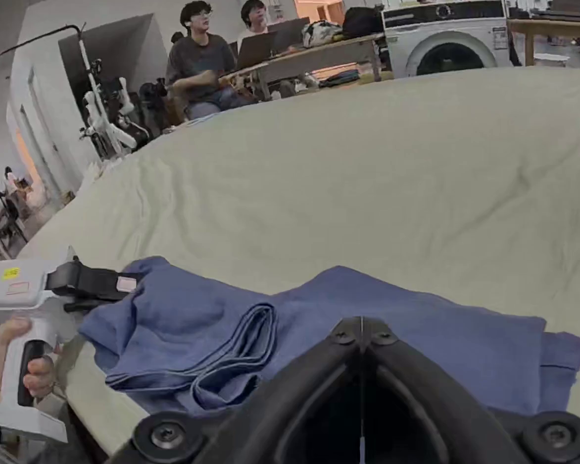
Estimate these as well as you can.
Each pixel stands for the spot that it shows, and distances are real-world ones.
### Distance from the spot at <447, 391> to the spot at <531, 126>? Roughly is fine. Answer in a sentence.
The distance of the spot at <531, 126> from the spot at <447, 391> is about 468 mm.

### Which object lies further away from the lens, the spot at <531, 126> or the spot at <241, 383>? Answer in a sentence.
Of the two, the spot at <531, 126> and the spot at <241, 383>, the farther is the spot at <531, 126>.

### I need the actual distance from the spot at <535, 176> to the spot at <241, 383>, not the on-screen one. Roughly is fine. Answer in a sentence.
The spot at <241, 383> lies at a distance from the spot at <535, 176> of about 350 mm.

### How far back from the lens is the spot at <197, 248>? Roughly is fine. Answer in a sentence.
Seen from the camera, the spot at <197, 248> lies at a depth of 352 mm.

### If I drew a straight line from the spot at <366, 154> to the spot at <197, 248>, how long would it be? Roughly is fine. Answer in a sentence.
The estimated distance from the spot at <197, 248> to the spot at <366, 154> is 275 mm.

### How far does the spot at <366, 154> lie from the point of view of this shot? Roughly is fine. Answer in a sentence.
From the viewpoint of this photo, the spot at <366, 154> is 402 mm away.

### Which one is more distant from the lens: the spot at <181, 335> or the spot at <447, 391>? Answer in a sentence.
Seen from the camera, of the spot at <181, 335> and the spot at <447, 391> the further one is the spot at <181, 335>.

